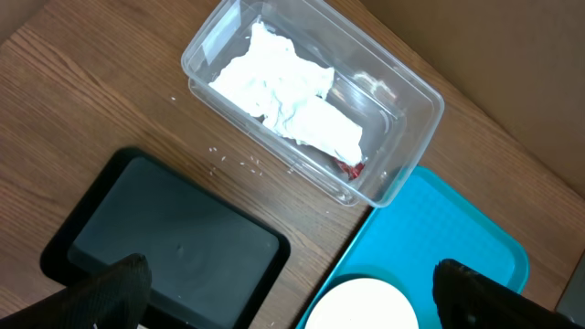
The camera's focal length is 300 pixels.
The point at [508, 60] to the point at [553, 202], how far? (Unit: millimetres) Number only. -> 320
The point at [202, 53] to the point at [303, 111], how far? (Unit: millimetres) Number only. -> 158
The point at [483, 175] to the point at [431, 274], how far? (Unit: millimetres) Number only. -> 205
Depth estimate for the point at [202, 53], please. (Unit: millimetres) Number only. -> 396
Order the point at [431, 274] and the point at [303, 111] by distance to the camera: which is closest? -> point at [303, 111]
